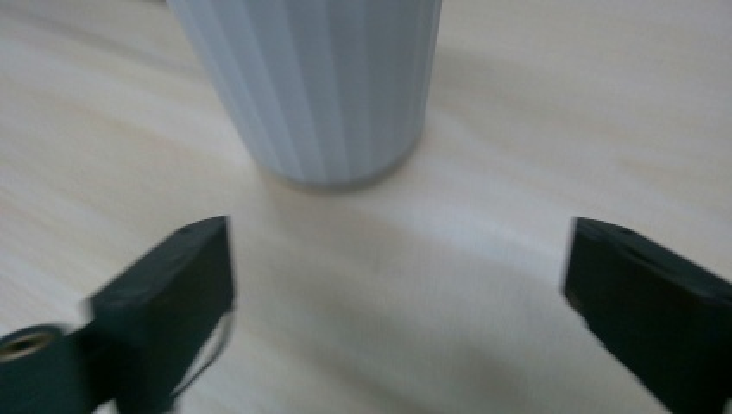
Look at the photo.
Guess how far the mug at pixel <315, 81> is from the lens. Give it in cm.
About 11 cm.
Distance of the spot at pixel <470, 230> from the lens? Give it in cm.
About 15 cm from the camera.
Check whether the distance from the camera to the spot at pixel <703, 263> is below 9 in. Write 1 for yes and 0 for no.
1
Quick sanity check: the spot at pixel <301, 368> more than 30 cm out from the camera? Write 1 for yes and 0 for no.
0
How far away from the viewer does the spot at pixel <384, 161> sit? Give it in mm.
Approximately 151 mm.
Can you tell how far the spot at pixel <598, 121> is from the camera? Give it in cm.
About 17 cm from the camera.
